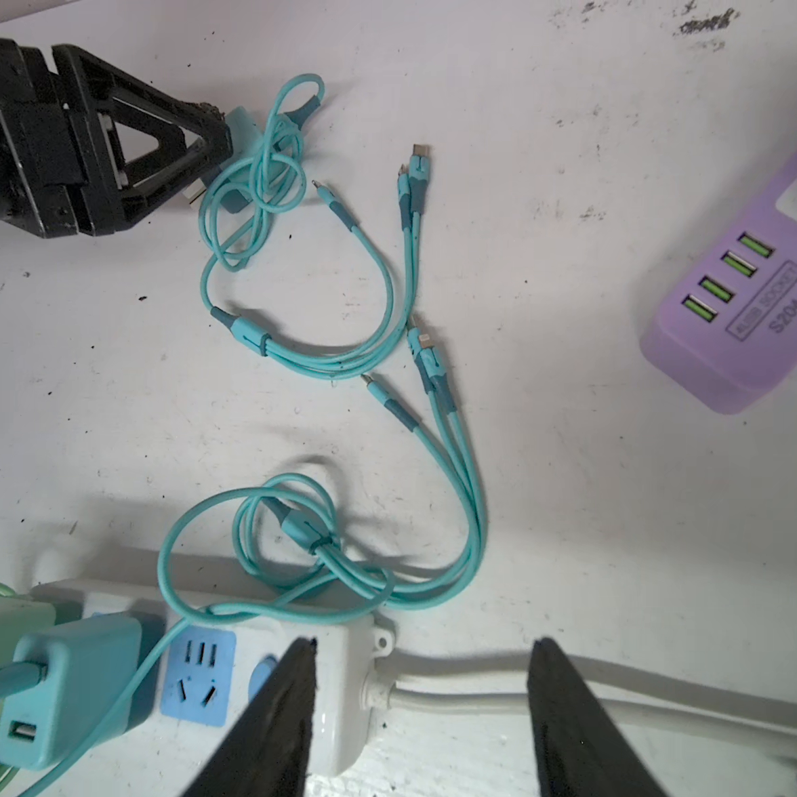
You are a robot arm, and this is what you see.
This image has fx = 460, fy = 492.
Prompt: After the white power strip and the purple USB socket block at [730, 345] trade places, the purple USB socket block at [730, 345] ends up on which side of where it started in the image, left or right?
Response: left

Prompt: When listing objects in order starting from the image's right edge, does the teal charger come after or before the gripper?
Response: after

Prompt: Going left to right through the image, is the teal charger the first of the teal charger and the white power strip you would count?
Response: yes

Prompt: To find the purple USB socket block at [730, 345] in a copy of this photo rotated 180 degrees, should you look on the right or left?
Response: left

